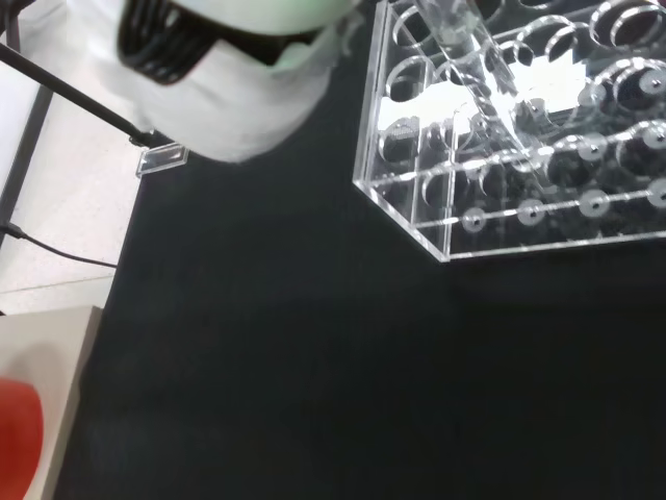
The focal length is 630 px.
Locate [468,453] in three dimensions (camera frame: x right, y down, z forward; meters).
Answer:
(0.050, 0.076, 0.240)

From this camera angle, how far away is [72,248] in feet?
6.14

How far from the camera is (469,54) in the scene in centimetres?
21.0

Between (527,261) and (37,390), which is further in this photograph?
(37,390)

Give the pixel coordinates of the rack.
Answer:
[541, 156]

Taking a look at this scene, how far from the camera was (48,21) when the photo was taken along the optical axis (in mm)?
2573

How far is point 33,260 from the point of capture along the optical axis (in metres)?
2.02

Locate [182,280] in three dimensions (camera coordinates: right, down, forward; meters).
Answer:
(-0.088, 0.017, 0.366)

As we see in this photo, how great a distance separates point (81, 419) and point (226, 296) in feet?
0.38

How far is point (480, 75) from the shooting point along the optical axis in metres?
0.22

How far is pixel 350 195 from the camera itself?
322mm

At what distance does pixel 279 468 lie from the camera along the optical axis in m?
0.28

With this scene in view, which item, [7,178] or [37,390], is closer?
[37,390]

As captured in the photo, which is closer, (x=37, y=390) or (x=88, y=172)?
(x=37, y=390)

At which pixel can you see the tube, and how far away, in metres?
[481,65], 0.214 metres

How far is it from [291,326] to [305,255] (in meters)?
0.04

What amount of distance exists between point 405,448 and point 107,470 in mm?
176

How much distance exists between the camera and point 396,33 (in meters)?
0.26

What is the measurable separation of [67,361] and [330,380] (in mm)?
197
